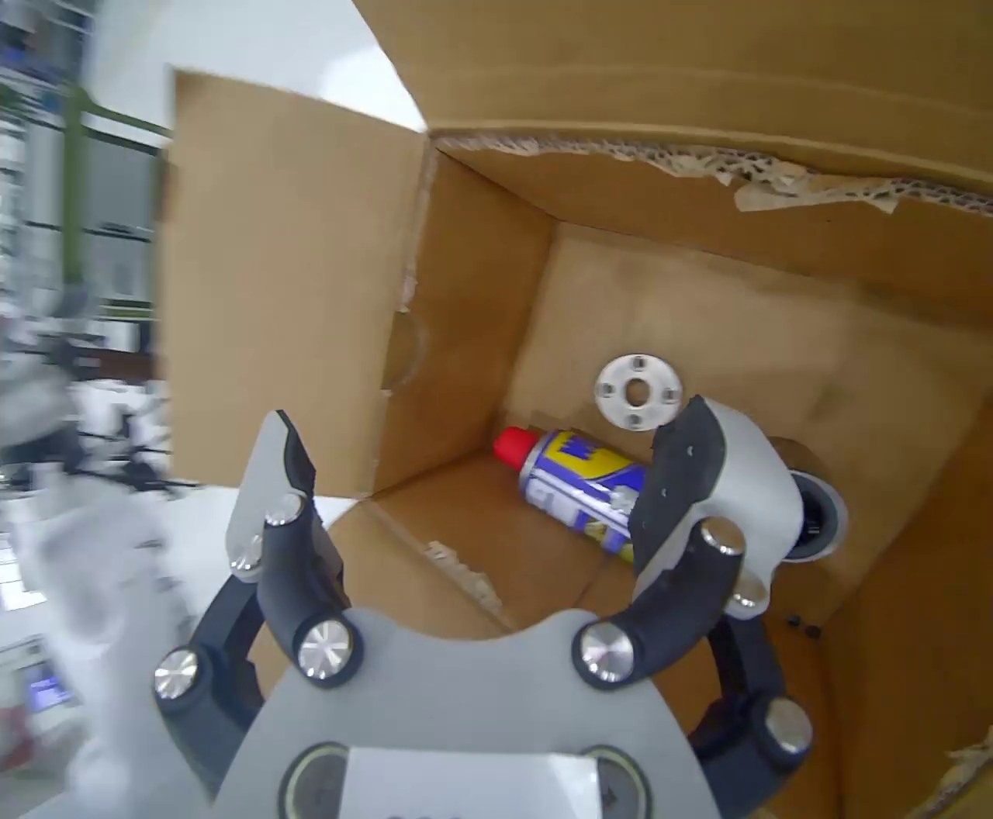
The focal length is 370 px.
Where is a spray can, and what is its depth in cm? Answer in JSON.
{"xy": [574, 478], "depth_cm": 25.9}
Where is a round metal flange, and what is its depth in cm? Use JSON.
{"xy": [663, 402], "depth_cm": 25.5}
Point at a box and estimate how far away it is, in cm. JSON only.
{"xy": [749, 197], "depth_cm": 12.0}
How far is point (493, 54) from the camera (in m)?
0.127
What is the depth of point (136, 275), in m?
1.413
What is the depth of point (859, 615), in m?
0.192
